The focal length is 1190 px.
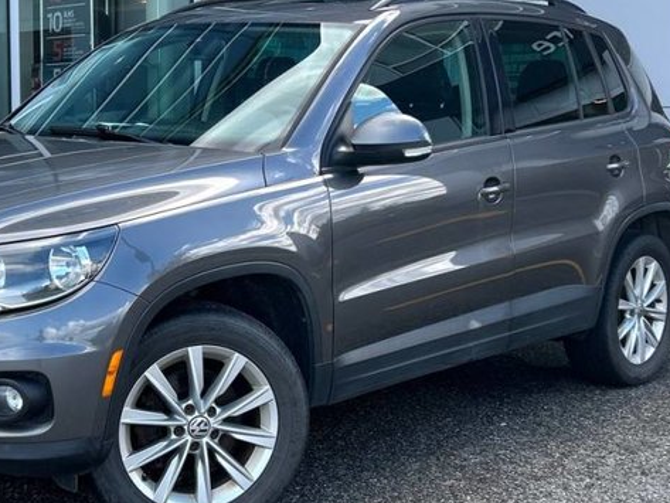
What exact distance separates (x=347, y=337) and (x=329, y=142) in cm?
65

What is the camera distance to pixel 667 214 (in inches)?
231

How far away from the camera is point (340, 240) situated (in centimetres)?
390

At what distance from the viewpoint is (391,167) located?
13.7 feet

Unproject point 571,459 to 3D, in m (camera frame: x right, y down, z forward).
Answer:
(0.90, 0.79, 4.63)

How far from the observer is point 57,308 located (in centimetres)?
317

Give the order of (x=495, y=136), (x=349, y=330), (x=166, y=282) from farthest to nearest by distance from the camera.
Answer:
(x=495, y=136)
(x=349, y=330)
(x=166, y=282)

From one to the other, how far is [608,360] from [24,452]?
314cm

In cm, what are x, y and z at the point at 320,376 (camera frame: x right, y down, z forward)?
(-5, 41, 391)

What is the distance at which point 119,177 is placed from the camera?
11.7 feet

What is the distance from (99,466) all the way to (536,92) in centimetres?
262

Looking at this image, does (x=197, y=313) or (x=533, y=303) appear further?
(x=533, y=303)

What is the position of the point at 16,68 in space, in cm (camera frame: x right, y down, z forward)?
(-261, -150, 962)

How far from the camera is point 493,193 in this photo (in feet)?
15.0

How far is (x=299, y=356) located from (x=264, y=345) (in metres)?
0.30

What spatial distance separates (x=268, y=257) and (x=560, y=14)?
2439mm

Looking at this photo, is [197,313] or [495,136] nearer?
[197,313]

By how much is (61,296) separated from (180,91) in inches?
51.9

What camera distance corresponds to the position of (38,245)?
321cm

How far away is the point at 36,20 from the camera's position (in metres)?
9.83

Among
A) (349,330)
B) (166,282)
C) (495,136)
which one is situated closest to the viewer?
(166,282)

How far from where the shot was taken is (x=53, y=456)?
10.4 ft

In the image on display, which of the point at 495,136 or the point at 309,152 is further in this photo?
the point at 495,136
